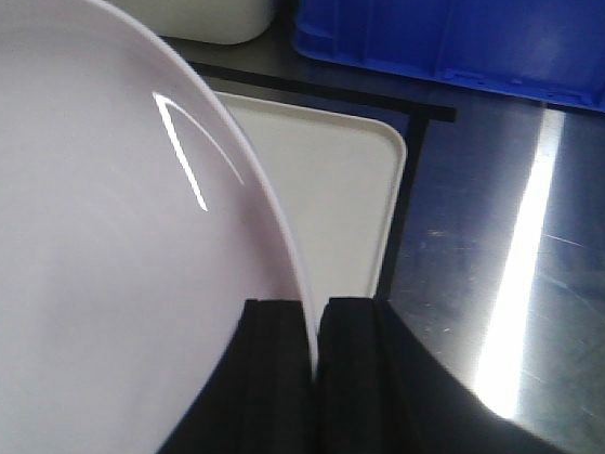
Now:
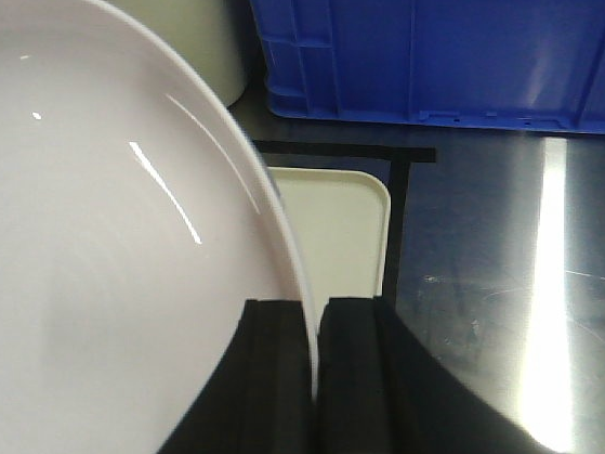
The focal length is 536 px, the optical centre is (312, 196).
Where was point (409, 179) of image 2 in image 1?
[426, 135]
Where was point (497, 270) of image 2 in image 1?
[500, 232]
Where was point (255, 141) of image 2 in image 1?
[276, 77]
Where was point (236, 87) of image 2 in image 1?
[263, 20]
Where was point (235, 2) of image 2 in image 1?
out of view
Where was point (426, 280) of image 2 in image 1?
[431, 233]
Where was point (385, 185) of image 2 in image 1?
[403, 138]
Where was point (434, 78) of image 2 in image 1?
[466, 37]
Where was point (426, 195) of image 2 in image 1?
[441, 153]
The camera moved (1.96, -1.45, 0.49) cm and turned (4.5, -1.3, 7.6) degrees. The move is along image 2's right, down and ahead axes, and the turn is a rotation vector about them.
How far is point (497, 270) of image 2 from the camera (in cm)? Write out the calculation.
In image 1: (500, 232)
Lens distortion: small
With the camera's turn undone = (500, 232) rotated by (-4.5, 1.3, -7.6) degrees = (521, 248)
Disparity in x = 521 - 497 = 24 px
Pixels from centre = 521 - 312 = 209 px
Depth = (focal length * move right - pixels from centre * move ahead) / disparity = (536 * 1.96 - 209 * 0.49) / 24 = (1050.56 - 102.41) / 24 = 948.15 / 24 = 39.5 cm
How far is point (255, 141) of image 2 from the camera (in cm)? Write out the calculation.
In image 1: (276, 77)
Lens distortion: small
With the camera's turn undone = (276, 77) rotated by (-4.5, 1.3, -7.6) degrees = (276, 125)
Disparity in x = 276 - 255 = 21 px
Pixels from centre = 276 - 312 = -36 px
Depth = (focal length * move right - pixels from centre * move ahead) / disparity = (536 * 1.96 - (-36) * 0.49) / 21 = (1050.56 - (-17.64)) / 21 = 1068.2 / 21 = 50.9 cm
